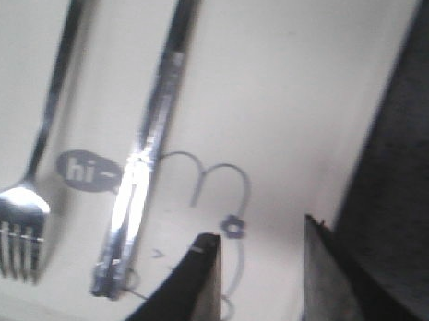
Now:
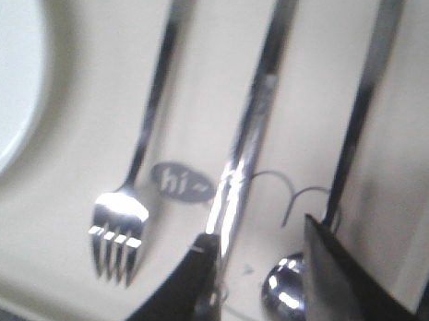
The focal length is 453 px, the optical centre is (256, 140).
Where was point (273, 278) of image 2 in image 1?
hidden
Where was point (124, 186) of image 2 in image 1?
[23, 181]
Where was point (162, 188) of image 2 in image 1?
[68, 178]
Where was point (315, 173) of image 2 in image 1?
[225, 150]
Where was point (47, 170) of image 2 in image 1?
out of view
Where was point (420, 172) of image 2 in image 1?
[323, 142]
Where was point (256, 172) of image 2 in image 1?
[164, 154]
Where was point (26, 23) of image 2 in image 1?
out of view
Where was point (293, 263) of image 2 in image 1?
hidden
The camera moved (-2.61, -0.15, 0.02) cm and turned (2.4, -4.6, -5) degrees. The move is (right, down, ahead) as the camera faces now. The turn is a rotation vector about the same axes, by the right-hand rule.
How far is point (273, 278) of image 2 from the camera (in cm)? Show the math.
Match in image 1: hidden, so can't triangulate
Depth by eye ≈ 20.6 cm
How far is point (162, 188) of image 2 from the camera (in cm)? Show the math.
Match in image 1: (68, 178)
Lens distortion: small
With the camera's turn undone = (68, 178) rotated by (-2.4, 4.6, 5) degrees = (105, 181)
Parallax in x = 105 - 162 = -57 px
Pixels from centre = 105 - 256 = -151 px
Depth = (focal length × move right - pixels from centre × move ahead) / parallax = (453 × (-2.61) - (-151) × 0.02) / (-57) = (-1182.33 - (-3.02)) / (-57) = -1179.31 / (-57) = 20.7 cm
